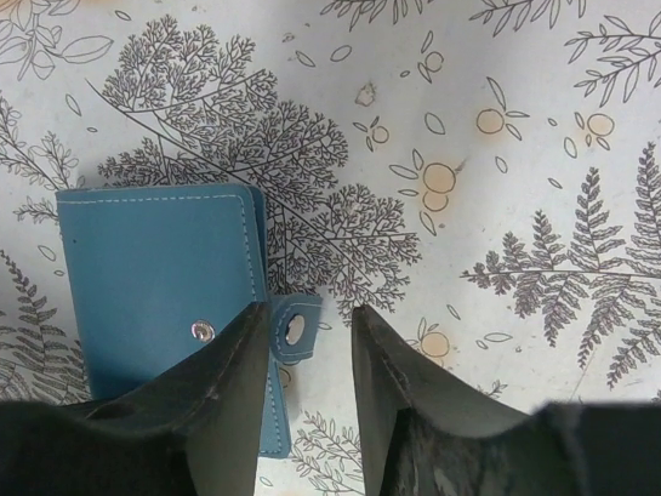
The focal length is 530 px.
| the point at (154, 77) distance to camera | 18.3 centimetres |
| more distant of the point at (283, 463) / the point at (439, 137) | The point at (283, 463) |
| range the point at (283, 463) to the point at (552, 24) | 18.5 centimetres |
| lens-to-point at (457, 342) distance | 19.0 centimetres |
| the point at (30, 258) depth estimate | 20.5 centimetres |
